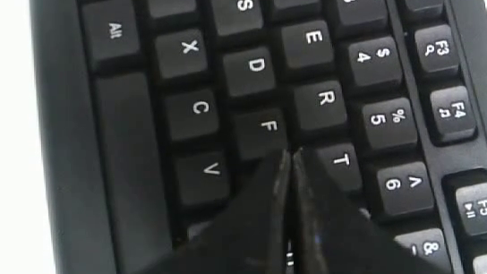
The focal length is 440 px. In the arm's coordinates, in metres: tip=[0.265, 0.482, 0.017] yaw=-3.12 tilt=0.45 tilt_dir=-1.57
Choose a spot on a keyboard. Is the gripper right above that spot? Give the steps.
Keyboard: at (221, 25)
Going straight down, the gripper lands at: (290, 199)
Error right in the picture ≈ -0.022 m
Error up in the picture ≈ 0.051 m
Picture right, in the arm's axes = (cos(yaw), sin(yaw)) = (cos(-3.12), sin(-3.12)) = (-1.000, -0.022)
Picture up, in the arm's axes = (-sin(yaw), cos(yaw)) = (0.022, -1.000)
Move = error right × picture right + error up × picture up = -0.022 × (-1.000, -0.022) + 0.051 × (0.022, -1.000) = (0.023, -0.051) m
New position = tip + move = (0.265, 0.482) + (0.023, -0.051) = (0.288, 0.431) m
Distance to move = √(0.023² + (-0.051)²) = 0.056 m
Lined up (within 0.02 m)? 0.056 ≥ 0.02, so no
